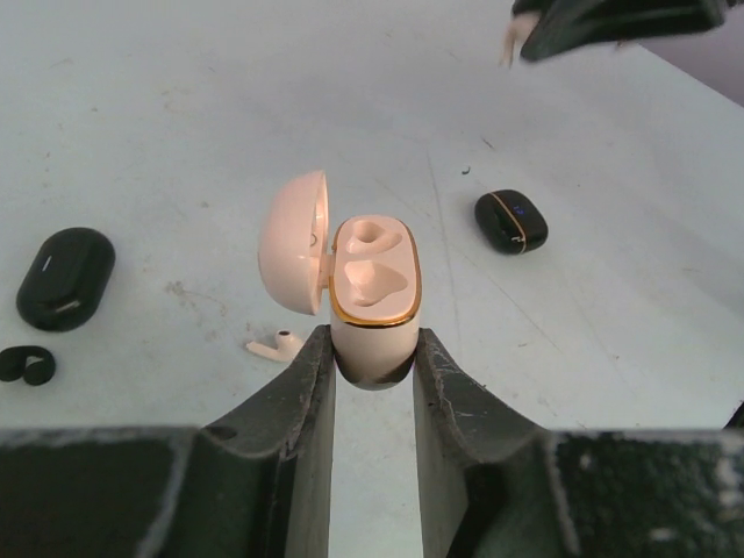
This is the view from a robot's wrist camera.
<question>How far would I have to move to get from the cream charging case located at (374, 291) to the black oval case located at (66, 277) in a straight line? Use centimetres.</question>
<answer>About 22.4 centimetres</answer>
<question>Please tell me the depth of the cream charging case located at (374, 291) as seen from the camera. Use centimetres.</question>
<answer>About 12.3 centimetres</answer>
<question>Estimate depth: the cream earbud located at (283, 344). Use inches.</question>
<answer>About 11.0 inches</answer>
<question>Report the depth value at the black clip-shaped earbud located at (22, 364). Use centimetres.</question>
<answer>About 25.1 centimetres</answer>
